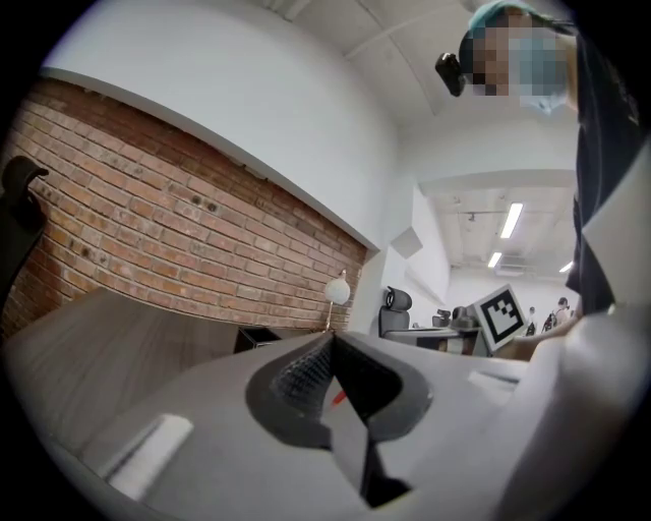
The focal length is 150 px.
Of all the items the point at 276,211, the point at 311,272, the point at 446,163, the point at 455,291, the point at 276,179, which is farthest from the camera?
the point at 455,291

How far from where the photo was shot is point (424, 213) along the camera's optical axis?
130.9 centimetres

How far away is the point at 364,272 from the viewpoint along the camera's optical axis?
1204 millimetres

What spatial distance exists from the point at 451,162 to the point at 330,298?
1547mm

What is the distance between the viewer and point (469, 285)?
160.08 inches

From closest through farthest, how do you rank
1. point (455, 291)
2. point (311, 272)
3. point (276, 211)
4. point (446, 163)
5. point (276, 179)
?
point (276, 179) → point (276, 211) → point (311, 272) → point (446, 163) → point (455, 291)

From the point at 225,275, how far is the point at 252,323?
263 millimetres

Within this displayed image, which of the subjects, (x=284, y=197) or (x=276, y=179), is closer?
(x=276, y=179)

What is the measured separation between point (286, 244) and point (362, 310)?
73.4 cm

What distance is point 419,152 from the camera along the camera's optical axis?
50.12 inches

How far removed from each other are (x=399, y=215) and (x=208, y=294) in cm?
131.8

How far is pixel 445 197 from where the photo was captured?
7.448 feet

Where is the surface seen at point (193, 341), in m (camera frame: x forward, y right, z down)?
(0.337, -0.399, 0.246)

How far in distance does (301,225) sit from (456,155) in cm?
152.8

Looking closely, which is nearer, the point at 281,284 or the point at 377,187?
the point at 281,284

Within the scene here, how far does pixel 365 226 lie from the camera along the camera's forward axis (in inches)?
39.55

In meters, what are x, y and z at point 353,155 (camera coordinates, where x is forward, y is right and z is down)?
(0.902, 0.170, -0.695)

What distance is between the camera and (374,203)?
1.085 metres

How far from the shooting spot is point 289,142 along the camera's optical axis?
59.3cm

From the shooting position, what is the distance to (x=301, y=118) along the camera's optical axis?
61.9 centimetres

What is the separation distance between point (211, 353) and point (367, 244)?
107.4cm

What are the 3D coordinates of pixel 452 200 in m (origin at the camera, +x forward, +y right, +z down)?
(2.252, 2.267, -1.064)

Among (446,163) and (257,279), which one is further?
(446,163)
